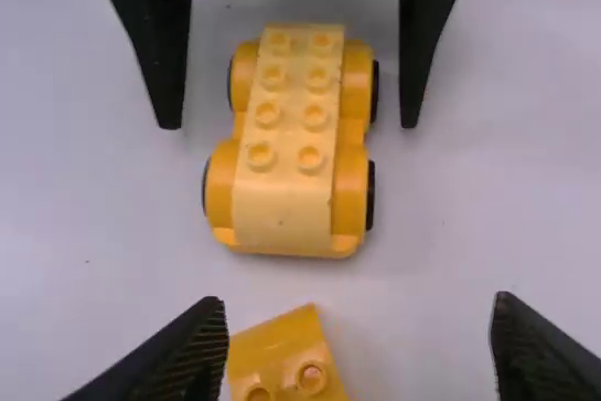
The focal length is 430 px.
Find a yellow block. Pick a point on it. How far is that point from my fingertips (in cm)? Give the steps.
Where the fingertips would meet: at (357, 318), depth ≈ 9.5 cm
Yellow block: at (283, 368), depth ≈ 12.8 cm
Forward = object depth - fingertip depth = 12.8 - 9.5 = 3.3 cm
Right of the fingertips ≈ -2.2 cm
Down from the fingertips ≈ 2.7 cm
Straight-line distance = √(forward² + right² + down²) = √(3.3² + (-2.2)² + 2.7²) = 4.8 cm
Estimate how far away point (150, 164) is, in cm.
18.1
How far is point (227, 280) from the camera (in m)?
0.161
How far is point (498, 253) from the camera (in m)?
0.167
